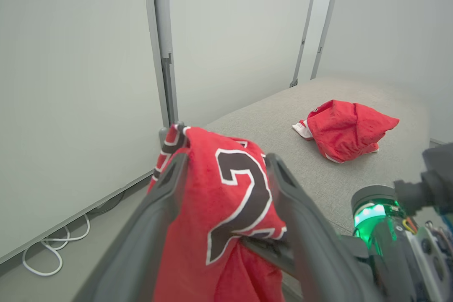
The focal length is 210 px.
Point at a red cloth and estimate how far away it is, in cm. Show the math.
Pixel: (348, 127)
Endpoints: (308, 116), (377, 144)
Span in the image = √((377 − 308)² + (144 − 116)²) = 74 px
True span ≈ 15.7 cm
Distance from the camera = focal length × true span / span in the image = 210 × 15.7 / 74 = 44.6 cm
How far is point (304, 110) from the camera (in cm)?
65.0
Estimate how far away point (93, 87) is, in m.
0.547
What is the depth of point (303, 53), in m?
1.470
